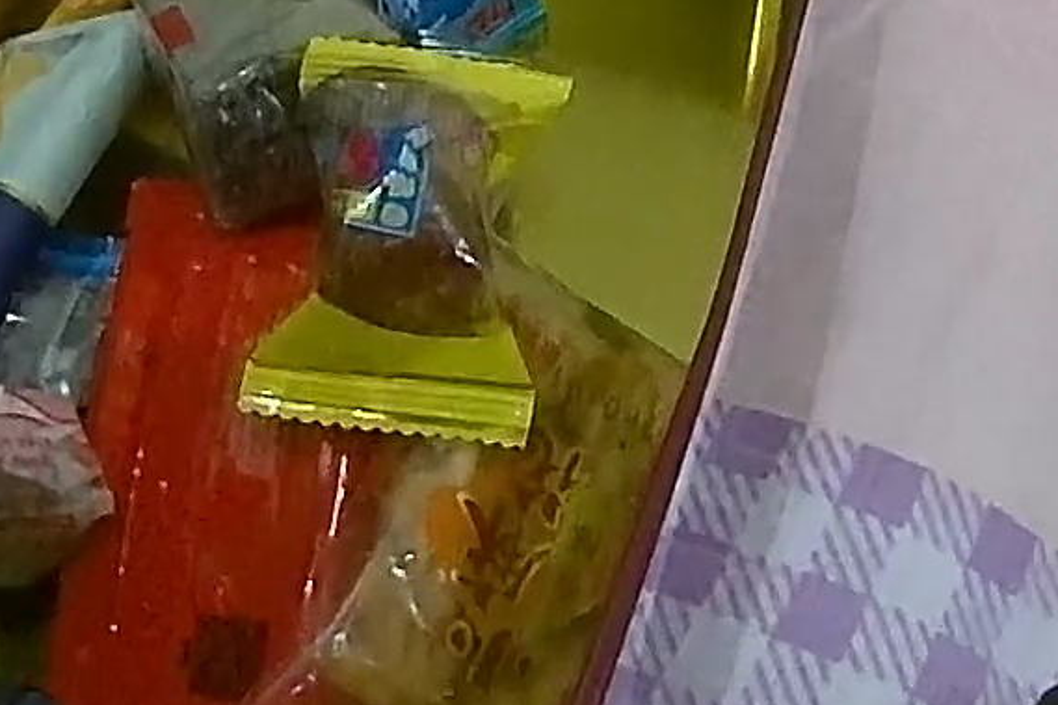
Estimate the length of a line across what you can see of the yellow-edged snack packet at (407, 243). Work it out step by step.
Real size: about 5.9 cm
Edge pixels: (381, 430), (435, 52)
Size in the image = sqrt((435 - 381)^2 + (430 - 52)^2) = 382 px
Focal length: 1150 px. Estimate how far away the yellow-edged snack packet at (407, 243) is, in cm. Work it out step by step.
Distance = focal length * real size / size in the image = 1150 * 5.9 / 382 = 17.8 cm
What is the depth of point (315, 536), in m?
0.169
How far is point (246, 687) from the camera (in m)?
0.163
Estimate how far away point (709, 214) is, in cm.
22.8
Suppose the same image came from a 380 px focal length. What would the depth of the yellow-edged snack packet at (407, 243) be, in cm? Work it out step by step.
Distance = focal length * real size / size in the image = 380 * 5.9 / 382 = 5.9 cm
